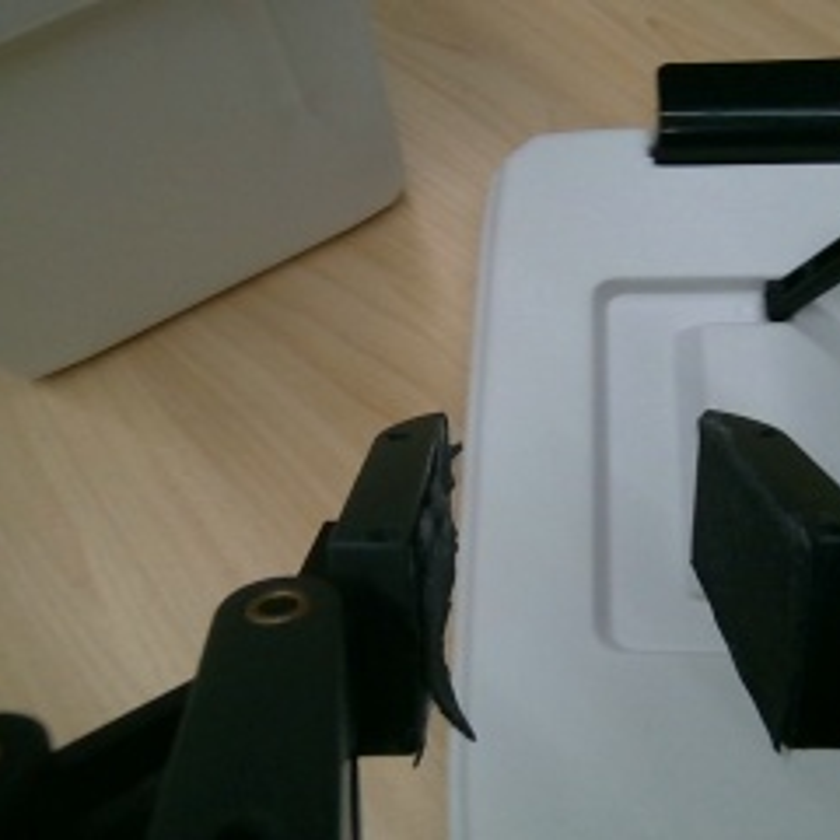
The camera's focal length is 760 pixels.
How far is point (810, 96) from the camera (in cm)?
23.2
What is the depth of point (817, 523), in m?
0.072
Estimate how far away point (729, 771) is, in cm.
18.1
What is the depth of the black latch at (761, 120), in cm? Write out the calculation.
Physical size: about 3.1 cm
Edge pixels: (761, 61), (761, 162)
Size in the image = 162 - 61 = 101 px
Depth = focal length * physical size / size in the image = 760 * 3.1 / 101 = 23.3 cm
